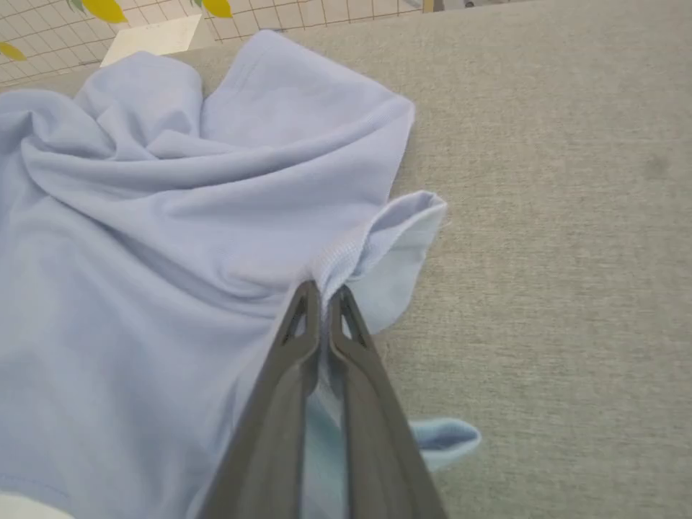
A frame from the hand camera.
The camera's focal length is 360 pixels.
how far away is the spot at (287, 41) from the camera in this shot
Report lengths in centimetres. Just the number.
22.0

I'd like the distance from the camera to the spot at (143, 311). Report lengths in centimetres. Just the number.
15.3

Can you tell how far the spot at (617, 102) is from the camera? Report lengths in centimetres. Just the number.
19.7

